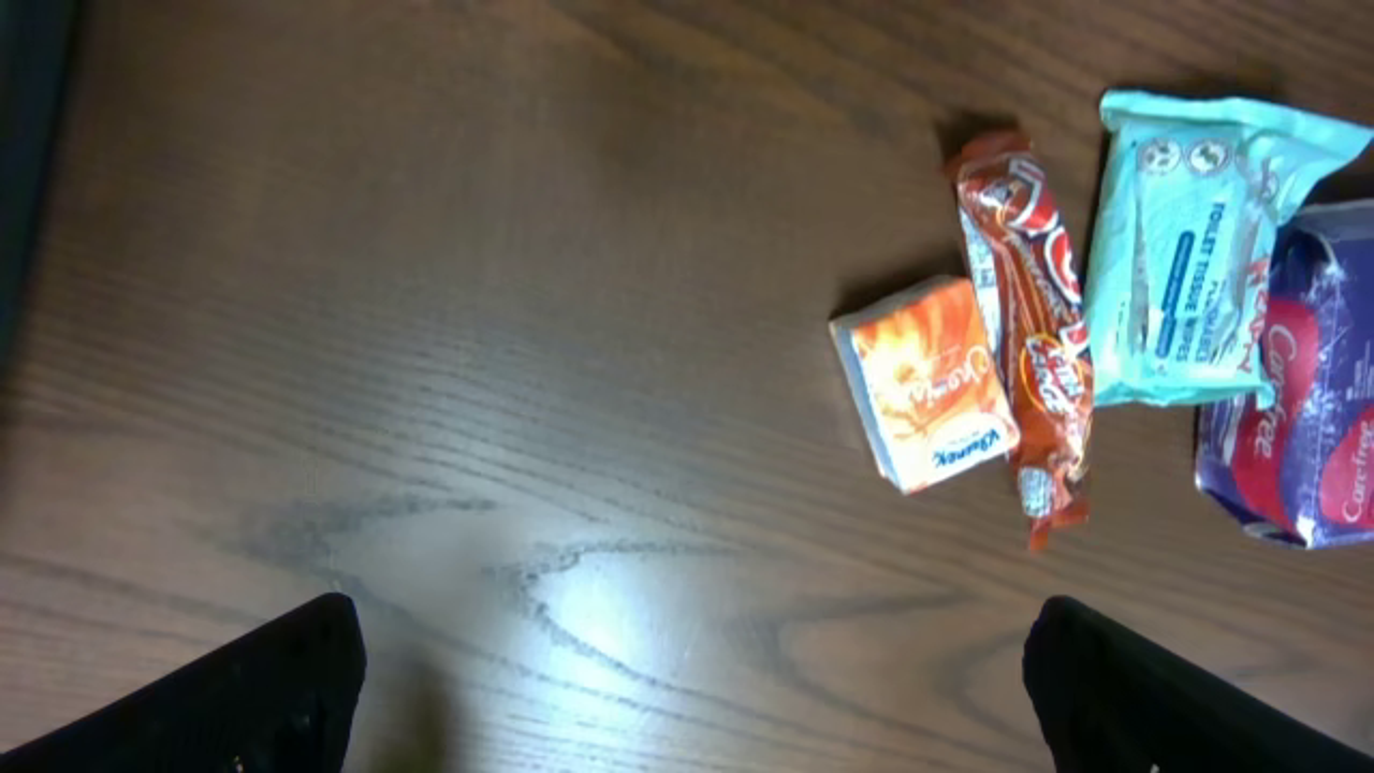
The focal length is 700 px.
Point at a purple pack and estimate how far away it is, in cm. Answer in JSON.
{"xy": [1310, 432], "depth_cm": 25.9}
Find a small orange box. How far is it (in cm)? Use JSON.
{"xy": [924, 383], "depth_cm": 26.3}
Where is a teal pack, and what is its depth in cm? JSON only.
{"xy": [1192, 248], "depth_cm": 25.4}
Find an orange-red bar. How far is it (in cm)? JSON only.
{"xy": [1031, 323], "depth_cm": 26.0}
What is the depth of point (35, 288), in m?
0.249
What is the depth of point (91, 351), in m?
0.256
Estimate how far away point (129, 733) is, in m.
0.061
